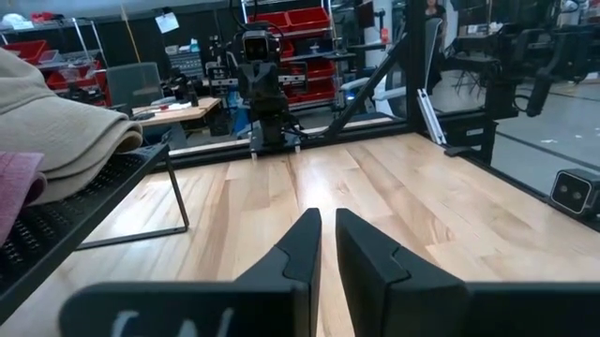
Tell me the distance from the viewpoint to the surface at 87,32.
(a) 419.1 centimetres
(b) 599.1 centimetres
(a) 419.1 centimetres
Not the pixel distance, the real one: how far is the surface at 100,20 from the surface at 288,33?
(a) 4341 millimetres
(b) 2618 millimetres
(b) 2618 millimetres
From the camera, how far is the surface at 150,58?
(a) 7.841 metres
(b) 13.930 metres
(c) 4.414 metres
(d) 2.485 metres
(c) 4.414 metres
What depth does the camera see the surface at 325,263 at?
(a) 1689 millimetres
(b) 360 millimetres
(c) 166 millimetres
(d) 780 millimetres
(b) 360 millimetres
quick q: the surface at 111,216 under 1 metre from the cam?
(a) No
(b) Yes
(b) Yes
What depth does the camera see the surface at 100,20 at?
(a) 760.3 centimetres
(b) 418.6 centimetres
(b) 418.6 centimetres
